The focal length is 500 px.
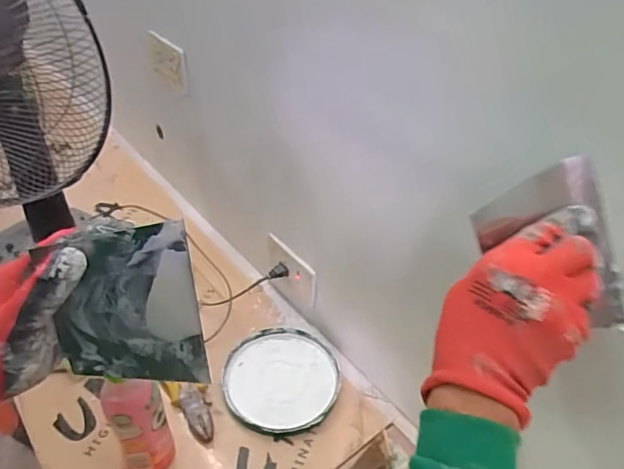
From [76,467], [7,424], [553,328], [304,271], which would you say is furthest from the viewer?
[7,424]

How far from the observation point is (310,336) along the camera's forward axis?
0.810 m

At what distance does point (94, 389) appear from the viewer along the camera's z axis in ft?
2.391

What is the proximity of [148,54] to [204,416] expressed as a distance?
64.7cm

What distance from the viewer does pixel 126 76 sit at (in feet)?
3.295

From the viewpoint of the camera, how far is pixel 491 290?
344 millimetres

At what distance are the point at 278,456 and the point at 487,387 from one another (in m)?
0.413

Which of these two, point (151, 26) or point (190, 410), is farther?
point (151, 26)

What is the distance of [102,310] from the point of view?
1.108 feet

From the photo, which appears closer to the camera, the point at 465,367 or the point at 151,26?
the point at 465,367

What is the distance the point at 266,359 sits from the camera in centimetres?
77.7

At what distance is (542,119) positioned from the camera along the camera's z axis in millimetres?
519

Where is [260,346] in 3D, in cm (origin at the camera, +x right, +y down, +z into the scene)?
(-8.2, 17.8, 79.1)

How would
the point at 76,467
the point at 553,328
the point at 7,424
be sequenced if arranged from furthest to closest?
the point at 7,424, the point at 76,467, the point at 553,328

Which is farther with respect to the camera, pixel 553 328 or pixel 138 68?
pixel 138 68

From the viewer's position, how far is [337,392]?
0.722 meters

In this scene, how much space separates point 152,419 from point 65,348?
0.836ft

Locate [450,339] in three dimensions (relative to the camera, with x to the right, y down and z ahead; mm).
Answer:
(100, 76, 358)

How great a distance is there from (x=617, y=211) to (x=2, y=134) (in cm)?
82.0

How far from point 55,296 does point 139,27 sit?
70.6 centimetres

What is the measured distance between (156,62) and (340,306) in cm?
56.2

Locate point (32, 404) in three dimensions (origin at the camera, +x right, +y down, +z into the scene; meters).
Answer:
(-0.398, 0.242, 0.706)

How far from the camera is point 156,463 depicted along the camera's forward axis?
2.000 ft
